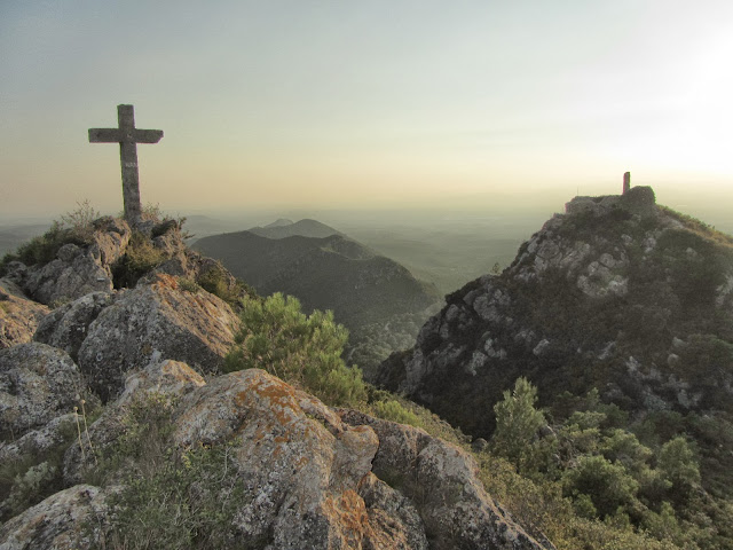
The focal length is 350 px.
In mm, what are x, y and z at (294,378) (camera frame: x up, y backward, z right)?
(-2267, -7586, -1566)

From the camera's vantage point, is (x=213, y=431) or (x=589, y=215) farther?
(x=589, y=215)

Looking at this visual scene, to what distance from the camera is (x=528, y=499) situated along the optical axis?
7.18 m

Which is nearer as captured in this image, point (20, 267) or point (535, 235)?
point (20, 267)

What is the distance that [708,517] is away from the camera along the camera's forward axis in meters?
17.7

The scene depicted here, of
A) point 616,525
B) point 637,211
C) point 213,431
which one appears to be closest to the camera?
point 213,431

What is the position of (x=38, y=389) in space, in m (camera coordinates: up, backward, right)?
(-2.03, -6.18, -5.85)

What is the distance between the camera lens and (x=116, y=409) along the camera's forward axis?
5109 mm

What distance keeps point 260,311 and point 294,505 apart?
4685 mm

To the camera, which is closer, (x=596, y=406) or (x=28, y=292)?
(x=28, y=292)

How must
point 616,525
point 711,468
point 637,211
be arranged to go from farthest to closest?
point 637,211
point 711,468
point 616,525

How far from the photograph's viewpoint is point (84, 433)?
4.83 meters

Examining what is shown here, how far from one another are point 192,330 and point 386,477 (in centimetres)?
567

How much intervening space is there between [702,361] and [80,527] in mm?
46271

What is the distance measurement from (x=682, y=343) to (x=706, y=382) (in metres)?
4.83

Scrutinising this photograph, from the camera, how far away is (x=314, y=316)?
8.46m

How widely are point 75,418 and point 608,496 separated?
18493 mm

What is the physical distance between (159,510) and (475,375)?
51.3m

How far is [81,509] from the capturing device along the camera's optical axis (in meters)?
3.46

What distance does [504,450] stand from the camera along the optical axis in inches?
686

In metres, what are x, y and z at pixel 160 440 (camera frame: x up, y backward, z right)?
(-2.15, -4.51, -2.67)

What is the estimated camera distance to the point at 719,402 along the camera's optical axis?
30734 mm

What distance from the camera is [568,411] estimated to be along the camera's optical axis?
3625cm
